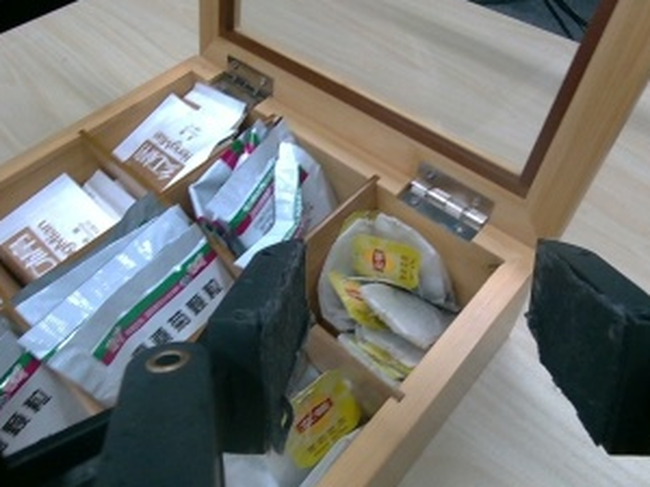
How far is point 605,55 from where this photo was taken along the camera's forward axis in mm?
139

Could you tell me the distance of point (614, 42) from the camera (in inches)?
5.36

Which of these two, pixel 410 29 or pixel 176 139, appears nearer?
pixel 176 139

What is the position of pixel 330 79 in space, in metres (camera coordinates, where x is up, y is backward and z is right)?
(0.081, -0.233, 0.003)

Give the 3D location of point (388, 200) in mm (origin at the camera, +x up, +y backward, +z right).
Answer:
(19, -209, 29)

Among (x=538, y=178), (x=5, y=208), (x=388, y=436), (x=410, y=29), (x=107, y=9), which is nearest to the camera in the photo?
(x=388, y=436)

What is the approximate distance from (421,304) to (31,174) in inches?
7.88

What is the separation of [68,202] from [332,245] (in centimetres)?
14.1

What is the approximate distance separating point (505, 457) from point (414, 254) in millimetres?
101

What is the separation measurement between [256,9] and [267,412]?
0.462 meters

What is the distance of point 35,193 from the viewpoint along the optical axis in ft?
0.829

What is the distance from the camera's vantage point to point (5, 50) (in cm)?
45.5

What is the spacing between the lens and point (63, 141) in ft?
0.826

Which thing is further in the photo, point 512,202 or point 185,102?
point 185,102

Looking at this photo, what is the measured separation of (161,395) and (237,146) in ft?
0.604

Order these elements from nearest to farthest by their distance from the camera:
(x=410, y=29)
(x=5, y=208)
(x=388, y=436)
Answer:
(x=388, y=436)
(x=5, y=208)
(x=410, y=29)

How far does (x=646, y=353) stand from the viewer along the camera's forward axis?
6.5 centimetres

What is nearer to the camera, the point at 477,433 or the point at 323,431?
the point at 323,431

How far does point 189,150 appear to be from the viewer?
247 millimetres

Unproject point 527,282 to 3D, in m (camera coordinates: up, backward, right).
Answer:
(-0.015, -0.177, 0.080)

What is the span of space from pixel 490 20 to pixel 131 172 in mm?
343

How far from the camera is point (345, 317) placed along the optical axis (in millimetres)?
206

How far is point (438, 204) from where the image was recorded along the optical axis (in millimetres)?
199
